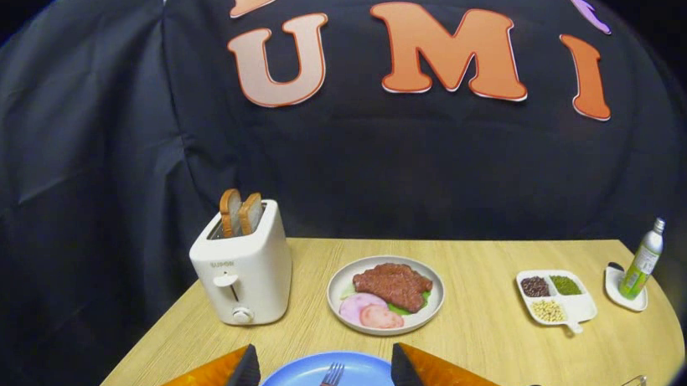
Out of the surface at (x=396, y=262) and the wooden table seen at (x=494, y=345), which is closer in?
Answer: It's the wooden table seen at (x=494, y=345).
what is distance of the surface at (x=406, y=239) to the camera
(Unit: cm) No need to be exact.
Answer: About 74 centimeters from the camera.
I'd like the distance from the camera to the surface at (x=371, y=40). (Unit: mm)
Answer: Its depth is about 562 millimeters.
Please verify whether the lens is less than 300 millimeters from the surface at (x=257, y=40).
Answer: No.
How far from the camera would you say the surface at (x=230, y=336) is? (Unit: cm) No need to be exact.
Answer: It's roughly 37 centimeters from the lens.
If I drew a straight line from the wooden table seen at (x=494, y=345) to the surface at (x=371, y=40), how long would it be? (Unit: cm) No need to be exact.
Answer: Somewhere around 74 centimeters.
